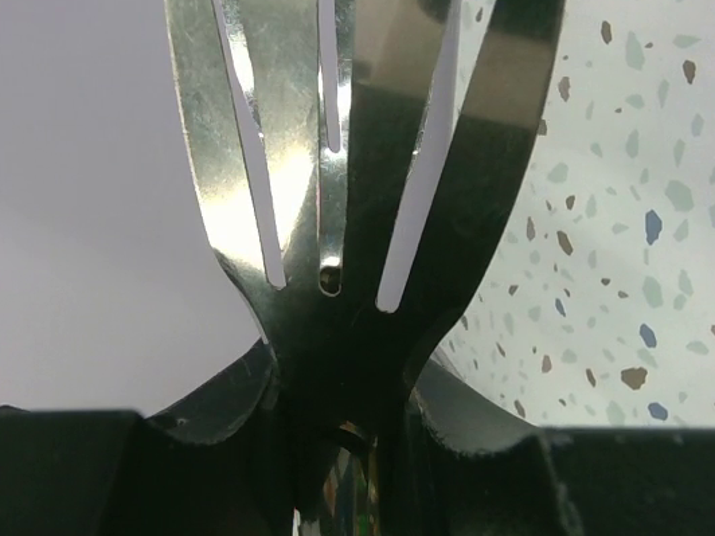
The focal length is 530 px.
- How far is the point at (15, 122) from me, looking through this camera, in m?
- 0.443 m.
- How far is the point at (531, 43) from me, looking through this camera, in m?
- 0.079 m.
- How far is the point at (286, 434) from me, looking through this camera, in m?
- 0.081 m.
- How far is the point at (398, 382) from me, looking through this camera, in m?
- 0.090 m.
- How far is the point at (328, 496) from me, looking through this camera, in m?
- 0.104 m.
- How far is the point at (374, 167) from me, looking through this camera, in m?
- 0.084 m.
